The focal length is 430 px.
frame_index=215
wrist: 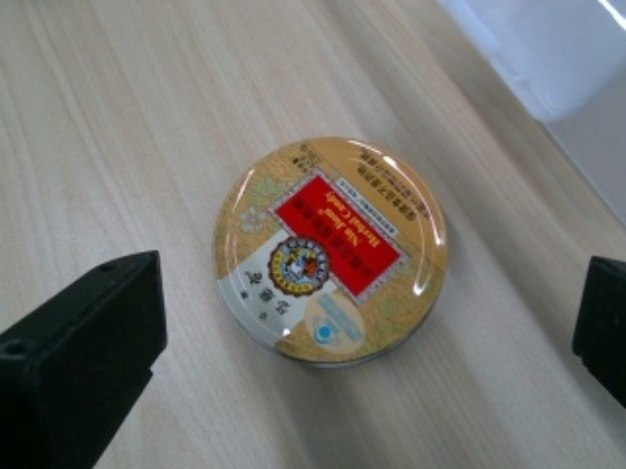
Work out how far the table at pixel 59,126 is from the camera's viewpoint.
6.9 inches.
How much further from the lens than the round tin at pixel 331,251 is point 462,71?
1.7 inches.
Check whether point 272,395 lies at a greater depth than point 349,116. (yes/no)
No.
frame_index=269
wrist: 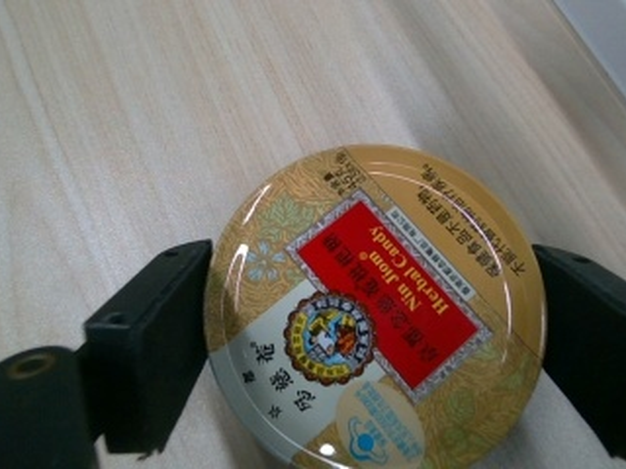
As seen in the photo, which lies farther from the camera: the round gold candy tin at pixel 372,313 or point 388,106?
Point 388,106.
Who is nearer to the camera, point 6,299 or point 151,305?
Point 151,305.
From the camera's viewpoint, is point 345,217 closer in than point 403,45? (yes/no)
Yes.
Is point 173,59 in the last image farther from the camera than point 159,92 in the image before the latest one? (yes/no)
No.
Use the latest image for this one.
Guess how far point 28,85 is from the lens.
5.2 inches.
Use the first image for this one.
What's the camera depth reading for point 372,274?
4.8 inches.
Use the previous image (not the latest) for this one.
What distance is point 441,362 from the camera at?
5.3 inches.
